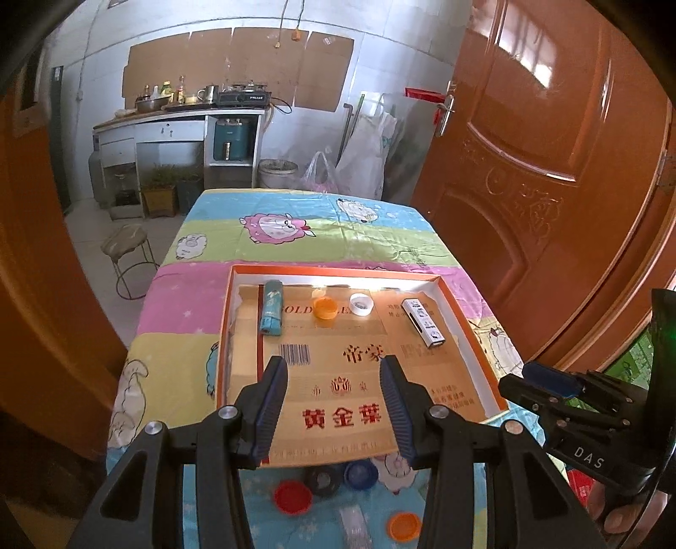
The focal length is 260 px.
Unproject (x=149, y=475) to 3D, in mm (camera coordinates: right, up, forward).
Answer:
(-50, -49, 43)

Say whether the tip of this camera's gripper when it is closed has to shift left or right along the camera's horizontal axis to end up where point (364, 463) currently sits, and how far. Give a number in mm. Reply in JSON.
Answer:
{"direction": "right", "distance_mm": 25}

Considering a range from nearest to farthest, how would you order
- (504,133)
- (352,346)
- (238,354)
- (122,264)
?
(238,354) → (352,346) → (504,133) → (122,264)

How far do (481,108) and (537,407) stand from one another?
2.995 feet

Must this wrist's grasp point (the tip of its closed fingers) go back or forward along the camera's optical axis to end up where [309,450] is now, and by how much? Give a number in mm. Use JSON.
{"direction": "forward", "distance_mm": 68}

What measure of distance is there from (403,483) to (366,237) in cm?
39.6

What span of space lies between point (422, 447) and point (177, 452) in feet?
0.255

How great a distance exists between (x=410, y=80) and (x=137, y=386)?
2.360 meters

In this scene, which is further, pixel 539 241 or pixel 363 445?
pixel 539 241

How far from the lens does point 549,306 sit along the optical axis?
475 millimetres

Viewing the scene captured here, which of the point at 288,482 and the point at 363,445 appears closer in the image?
the point at 288,482

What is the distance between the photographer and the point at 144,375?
0.659 ft

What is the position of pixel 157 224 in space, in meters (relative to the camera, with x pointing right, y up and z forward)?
(-1.206, 0.479, 1.406)

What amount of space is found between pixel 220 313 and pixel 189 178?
1.653 metres

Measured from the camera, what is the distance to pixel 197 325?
0.863ft

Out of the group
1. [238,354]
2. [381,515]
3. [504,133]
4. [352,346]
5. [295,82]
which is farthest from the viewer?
[295,82]

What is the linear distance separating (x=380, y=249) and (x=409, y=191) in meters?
1.183

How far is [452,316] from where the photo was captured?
342 millimetres

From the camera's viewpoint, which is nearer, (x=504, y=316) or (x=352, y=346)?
(x=352, y=346)

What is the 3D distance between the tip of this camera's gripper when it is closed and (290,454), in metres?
0.126

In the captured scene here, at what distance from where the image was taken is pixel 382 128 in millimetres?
1166

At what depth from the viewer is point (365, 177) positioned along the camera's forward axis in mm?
1339

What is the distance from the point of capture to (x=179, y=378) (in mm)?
214

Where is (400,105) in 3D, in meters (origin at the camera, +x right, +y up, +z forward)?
(0.504, 1.480, 1.577)

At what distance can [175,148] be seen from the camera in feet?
4.505

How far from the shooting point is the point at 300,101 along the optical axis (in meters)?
1.516

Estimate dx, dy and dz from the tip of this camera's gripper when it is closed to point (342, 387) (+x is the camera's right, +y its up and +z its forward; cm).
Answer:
(0.7, -5.7, 11.6)
